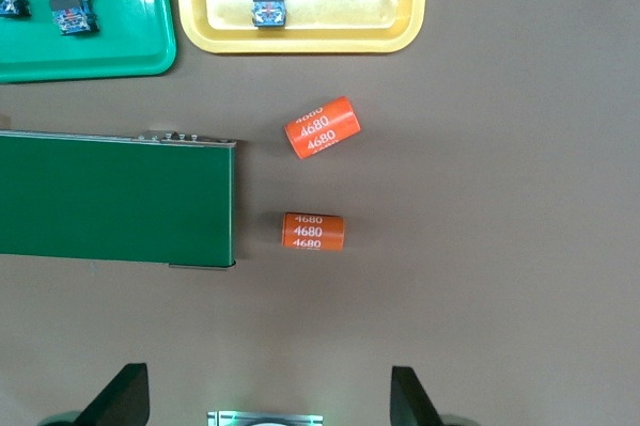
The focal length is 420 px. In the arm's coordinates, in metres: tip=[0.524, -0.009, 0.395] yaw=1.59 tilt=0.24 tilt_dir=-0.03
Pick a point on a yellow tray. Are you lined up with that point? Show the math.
Yellow tray: pixel (377, 20)
Where the gripper would land: (292, 163)
Error right in the image ≈ 0.102 m
Error up in the image ≈ 0.167 m
Image right, in the arm's axes = (cos(yaw), sin(yaw)) = (cos(1.59), sin(1.59)) = (-0.019, 1.000)
Image up, in the arm's axes = (-sin(yaw), cos(yaw)) = (-1.000, -0.019)
Move = error right × image right + error up × image up = 0.102 × (-0.019, 1.000) + 0.167 × (-1.000, -0.019) = (-0.169, 0.099) m
Goal = tip + move = (0.524, -0.009) + (-0.169, 0.099) = (0.355, 0.090) m
Length of the move = √((-0.169)² + 0.099²) = 0.196 m
Lined up (within 0.02 m)? 0.196 ≥ 0.02, so no
